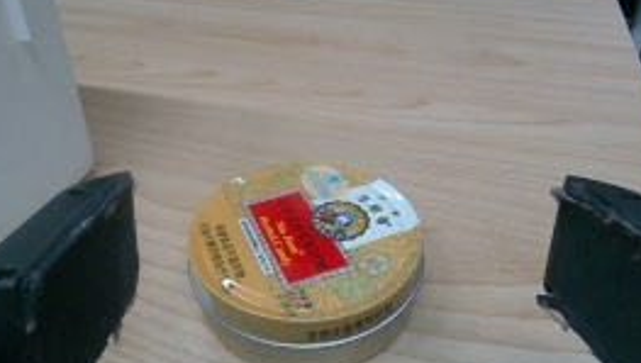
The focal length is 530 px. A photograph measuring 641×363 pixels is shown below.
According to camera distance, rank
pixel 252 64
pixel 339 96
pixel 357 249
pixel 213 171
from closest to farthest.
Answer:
pixel 357 249 → pixel 213 171 → pixel 339 96 → pixel 252 64

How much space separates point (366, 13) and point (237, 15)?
0.093m

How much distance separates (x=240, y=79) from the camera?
30.0 cm

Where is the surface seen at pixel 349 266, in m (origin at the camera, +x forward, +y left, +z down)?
(0.150, -0.008, 0.024)

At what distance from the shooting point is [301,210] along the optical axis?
0.556ft

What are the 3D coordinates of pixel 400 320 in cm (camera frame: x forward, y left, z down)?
(15.4, -2.3, 4.0)

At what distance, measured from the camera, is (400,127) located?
0.842 feet

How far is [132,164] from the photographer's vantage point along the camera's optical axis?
23.1 cm

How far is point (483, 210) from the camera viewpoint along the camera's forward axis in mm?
208

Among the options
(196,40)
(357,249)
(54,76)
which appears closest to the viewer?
(357,249)

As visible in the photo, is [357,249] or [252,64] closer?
[357,249]

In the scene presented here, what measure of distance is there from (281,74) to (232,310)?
189mm

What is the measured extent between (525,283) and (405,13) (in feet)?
0.841

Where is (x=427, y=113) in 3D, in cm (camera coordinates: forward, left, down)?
(26.8, -5.3, -3.4)

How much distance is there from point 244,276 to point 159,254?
0.054 meters

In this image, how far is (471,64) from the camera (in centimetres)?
31.5

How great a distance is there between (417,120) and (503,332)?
4.94 inches

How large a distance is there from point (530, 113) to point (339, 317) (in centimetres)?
17.8

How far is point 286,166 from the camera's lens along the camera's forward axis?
0.188 meters

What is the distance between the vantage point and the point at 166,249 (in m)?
0.188

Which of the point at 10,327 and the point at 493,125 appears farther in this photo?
the point at 493,125

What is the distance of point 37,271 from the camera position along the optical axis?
0.063 meters

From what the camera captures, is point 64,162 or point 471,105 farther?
point 471,105
